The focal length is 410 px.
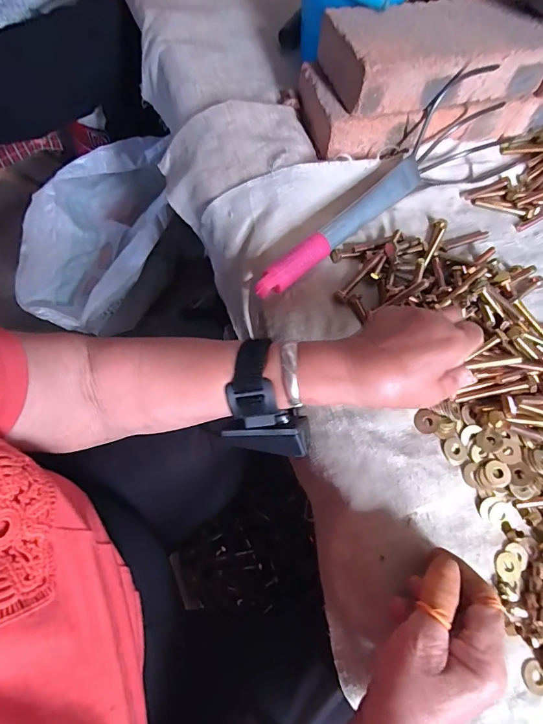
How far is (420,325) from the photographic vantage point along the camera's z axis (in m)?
0.30

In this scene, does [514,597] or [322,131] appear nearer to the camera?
[514,597]

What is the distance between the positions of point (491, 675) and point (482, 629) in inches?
0.93

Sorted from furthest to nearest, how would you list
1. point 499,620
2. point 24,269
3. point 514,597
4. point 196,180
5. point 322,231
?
1. point 24,269
2. point 196,180
3. point 322,231
4. point 514,597
5. point 499,620

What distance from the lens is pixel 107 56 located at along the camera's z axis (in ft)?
2.32

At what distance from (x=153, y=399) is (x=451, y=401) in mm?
255

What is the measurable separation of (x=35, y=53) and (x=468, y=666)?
945mm

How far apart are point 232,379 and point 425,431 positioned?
185 millimetres

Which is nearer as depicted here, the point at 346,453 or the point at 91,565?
the point at 91,565

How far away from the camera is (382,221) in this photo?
447 millimetres

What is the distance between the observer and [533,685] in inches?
12.04

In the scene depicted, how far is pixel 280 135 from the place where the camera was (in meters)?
0.46

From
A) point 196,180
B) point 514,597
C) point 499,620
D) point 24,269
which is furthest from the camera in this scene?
point 24,269

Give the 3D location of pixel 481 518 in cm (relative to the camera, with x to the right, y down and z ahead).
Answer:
(17.7, 13.2, 35.1)

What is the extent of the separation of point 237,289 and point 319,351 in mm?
170

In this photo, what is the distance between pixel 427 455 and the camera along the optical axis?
358 millimetres

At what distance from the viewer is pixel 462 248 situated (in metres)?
0.45

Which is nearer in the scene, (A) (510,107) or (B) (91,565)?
(B) (91,565)

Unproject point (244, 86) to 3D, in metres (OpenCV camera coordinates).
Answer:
(-0.034, -0.345, 0.518)

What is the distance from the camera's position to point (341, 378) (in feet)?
0.96

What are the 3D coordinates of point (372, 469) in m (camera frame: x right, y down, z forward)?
(0.086, 0.091, 0.350)

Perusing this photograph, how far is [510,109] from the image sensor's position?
48.1 centimetres

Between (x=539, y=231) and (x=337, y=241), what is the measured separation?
24.7 centimetres
